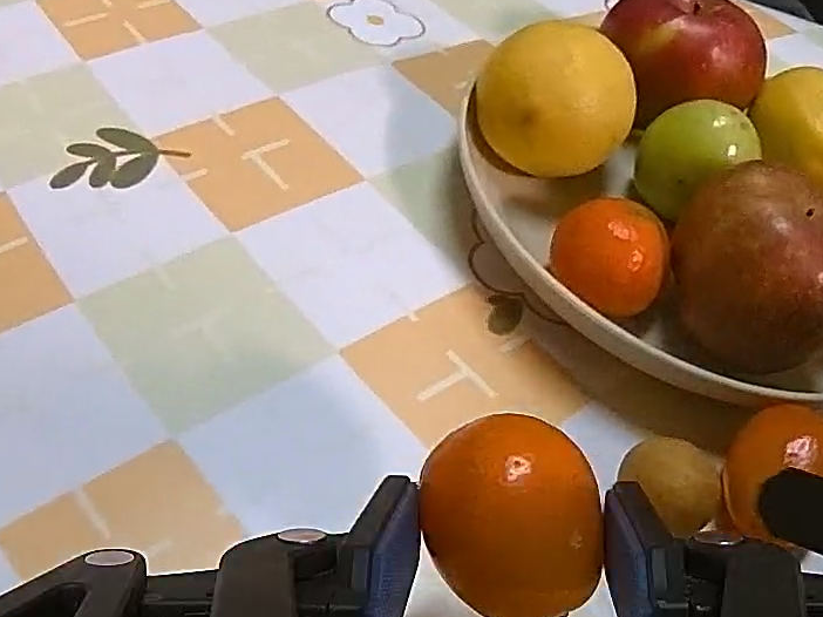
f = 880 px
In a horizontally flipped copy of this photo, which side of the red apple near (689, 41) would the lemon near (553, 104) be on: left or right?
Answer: Right.
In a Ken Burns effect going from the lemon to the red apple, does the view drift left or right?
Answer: Right.
